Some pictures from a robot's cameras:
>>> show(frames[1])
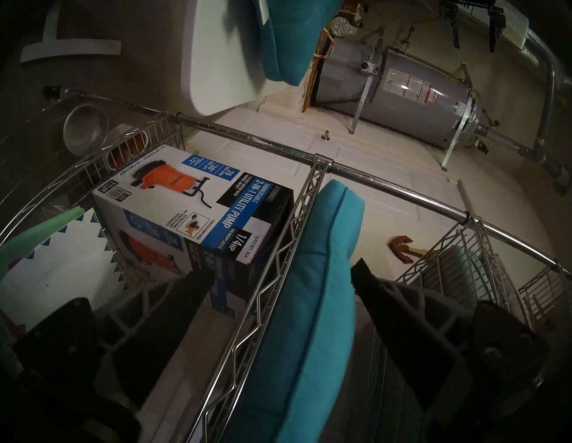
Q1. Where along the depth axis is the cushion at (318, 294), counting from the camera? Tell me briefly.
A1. It's 0.22 m away.

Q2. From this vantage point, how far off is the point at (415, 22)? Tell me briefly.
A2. I'd say 1.51 m.

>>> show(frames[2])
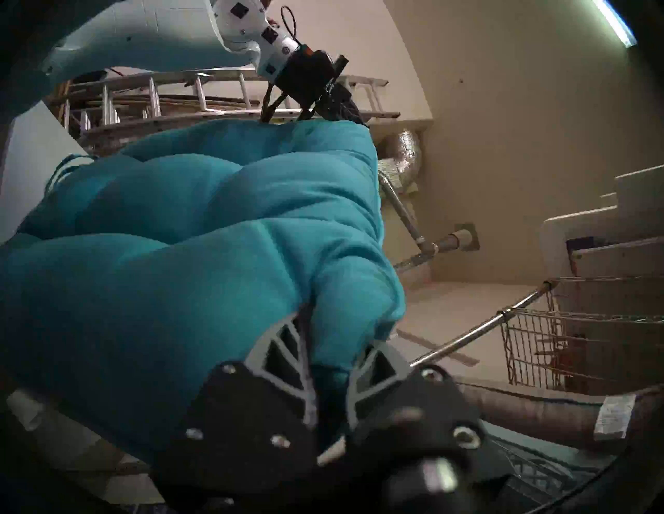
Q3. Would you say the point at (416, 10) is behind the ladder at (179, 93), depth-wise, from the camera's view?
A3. yes

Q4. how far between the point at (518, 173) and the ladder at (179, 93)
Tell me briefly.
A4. My estimate is 2.72 m.

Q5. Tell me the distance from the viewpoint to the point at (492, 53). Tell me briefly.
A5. 1.65 m, roughly.

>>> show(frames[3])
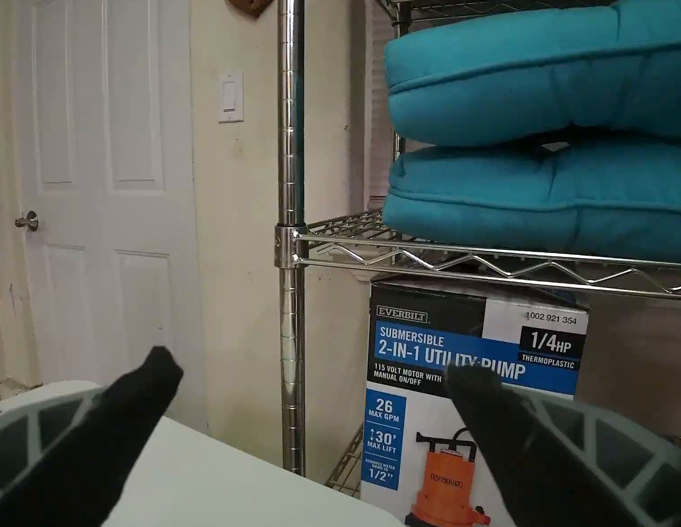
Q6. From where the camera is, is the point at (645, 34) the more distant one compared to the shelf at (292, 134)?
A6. no

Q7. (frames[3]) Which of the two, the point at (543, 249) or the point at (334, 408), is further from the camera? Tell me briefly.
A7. The point at (334, 408).

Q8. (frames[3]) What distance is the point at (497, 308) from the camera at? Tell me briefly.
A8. It's roughly 0.40 m from the lens.

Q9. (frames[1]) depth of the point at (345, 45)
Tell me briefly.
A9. The camera is 1.53 m from the point at (345, 45).

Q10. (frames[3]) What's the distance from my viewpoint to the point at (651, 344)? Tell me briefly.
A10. The point at (651, 344) sits about 0.76 m away.

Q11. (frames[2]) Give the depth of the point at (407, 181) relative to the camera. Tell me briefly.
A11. 2.65 m, roughly.

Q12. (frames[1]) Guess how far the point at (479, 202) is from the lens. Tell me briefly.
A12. The point at (479, 202) sits about 1.44 m away.

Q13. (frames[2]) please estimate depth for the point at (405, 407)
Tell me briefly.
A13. Around 0.06 m.

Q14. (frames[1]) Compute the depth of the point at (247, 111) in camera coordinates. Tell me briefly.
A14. I'd say 1.80 m.

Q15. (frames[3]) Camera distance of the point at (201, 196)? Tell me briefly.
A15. Roughly 1.06 m.

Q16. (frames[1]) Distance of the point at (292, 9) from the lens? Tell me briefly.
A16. I'd estimate 0.26 m.

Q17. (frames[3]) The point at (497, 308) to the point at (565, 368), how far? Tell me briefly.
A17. Just about 0.08 m.

